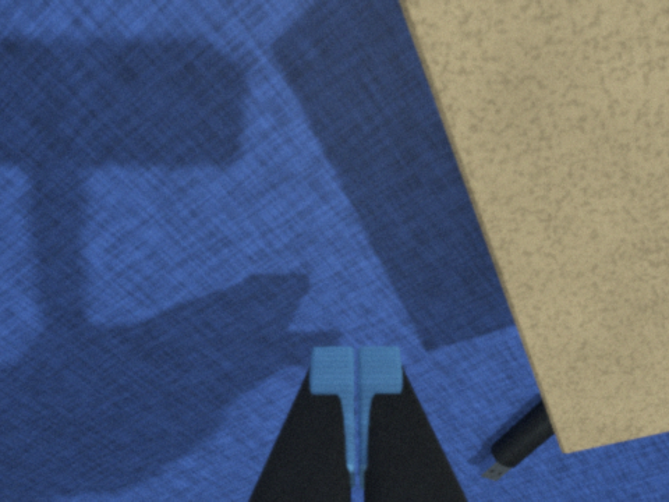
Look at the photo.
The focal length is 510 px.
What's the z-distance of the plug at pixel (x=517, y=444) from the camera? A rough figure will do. About 8 inches
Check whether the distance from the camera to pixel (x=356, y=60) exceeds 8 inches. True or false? False
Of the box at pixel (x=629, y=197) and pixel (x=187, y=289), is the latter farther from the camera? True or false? True
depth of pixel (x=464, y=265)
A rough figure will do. About 6 inches
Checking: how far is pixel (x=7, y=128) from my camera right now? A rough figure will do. About 5 inches
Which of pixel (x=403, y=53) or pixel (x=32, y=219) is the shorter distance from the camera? Pixel (x=403, y=53)
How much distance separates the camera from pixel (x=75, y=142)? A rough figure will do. About 6 inches
